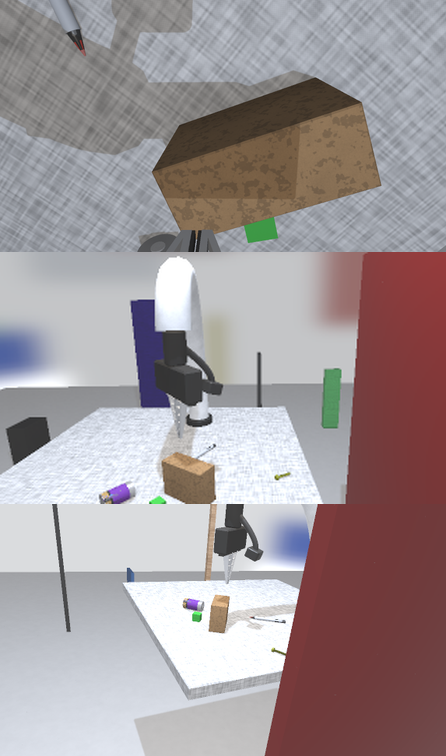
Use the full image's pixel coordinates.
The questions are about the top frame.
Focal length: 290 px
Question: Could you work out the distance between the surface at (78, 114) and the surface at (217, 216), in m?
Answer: 0.132 meters

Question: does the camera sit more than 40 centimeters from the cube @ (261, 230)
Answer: No

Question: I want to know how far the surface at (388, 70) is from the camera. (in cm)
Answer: 19.3 centimeters

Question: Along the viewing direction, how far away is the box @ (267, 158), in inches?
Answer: 5.3 inches

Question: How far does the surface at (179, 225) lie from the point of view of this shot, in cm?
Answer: 14.7 centimeters

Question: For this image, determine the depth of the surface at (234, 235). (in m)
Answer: 0.238 meters

